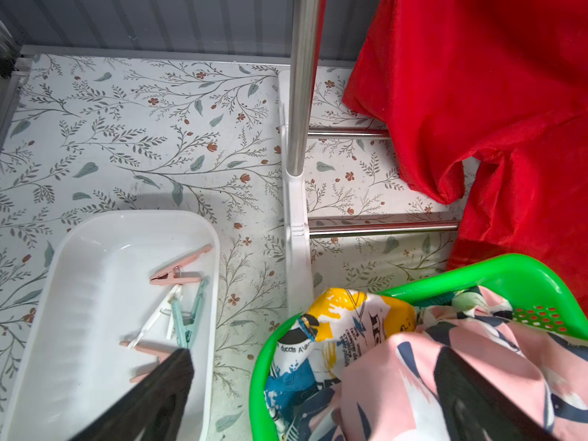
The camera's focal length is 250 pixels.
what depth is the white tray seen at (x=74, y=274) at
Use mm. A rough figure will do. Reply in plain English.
287 mm, roughly.

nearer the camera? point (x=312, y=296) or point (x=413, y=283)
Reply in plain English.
Point (x=413, y=283), it seems.

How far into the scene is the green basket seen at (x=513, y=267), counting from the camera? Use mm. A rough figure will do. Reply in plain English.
It's about 271 mm away.

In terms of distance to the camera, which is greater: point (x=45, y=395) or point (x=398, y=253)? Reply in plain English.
I think point (x=398, y=253).

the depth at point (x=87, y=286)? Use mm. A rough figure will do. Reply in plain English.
304 mm from the camera.

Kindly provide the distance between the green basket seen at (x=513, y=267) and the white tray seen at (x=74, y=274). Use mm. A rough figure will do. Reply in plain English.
That's roughly 496 mm.

